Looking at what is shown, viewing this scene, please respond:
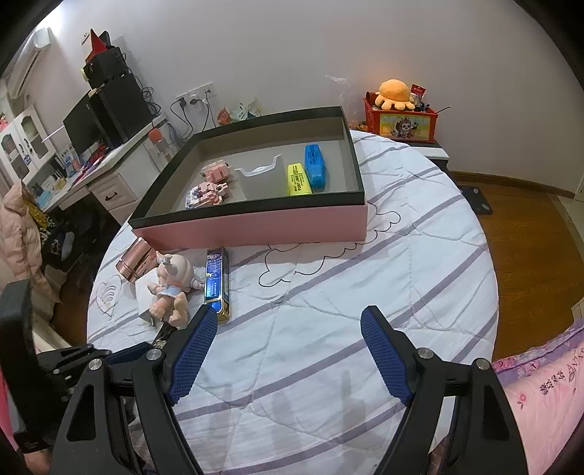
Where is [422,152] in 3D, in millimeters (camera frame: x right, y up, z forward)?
(597, 437, 805)

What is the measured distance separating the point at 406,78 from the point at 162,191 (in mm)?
1202

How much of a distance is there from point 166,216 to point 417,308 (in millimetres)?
263

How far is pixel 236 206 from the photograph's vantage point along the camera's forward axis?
7.93 inches

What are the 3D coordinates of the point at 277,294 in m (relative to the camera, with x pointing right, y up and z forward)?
(-0.010, -0.040, 0.201)

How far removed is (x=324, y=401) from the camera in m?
0.136

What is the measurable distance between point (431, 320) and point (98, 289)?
16.81 inches

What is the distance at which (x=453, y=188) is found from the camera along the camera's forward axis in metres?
0.232

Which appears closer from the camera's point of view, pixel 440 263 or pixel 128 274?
pixel 440 263

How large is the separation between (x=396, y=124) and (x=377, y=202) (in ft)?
2.831

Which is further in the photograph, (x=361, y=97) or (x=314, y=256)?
(x=361, y=97)

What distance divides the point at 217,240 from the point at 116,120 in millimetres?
1146

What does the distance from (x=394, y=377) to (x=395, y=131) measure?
3.544 ft

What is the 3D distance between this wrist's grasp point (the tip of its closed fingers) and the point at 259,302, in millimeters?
77

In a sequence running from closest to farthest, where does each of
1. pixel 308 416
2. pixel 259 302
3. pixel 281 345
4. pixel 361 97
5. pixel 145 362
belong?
1. pixel 145 362
2. pixel 308 416
3. pixel 281 345
4. pixel 259 302
5. pixel 361 97

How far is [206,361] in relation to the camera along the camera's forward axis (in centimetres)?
17.3

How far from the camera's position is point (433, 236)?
19.6 centimetres

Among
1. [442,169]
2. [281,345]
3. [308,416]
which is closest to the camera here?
[308,416]

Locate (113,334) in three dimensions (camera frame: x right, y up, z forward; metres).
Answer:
(-0.219, -0.106, 0.205)

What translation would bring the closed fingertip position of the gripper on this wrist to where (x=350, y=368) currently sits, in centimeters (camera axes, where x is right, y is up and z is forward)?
(4.5, -5.1, 1.8)

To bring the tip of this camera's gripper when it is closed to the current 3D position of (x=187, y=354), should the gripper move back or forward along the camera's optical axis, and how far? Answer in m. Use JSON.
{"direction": "back", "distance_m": 0.054}

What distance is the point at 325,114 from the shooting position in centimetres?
32.2

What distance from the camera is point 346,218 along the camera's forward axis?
196 mm

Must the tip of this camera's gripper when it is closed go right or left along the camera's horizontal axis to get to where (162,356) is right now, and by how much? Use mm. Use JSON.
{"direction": "left", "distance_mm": 49}

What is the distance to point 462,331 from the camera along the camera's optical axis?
0.445 feet

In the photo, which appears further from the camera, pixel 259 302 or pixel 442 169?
pixel 442 169

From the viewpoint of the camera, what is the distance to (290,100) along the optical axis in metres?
0.990
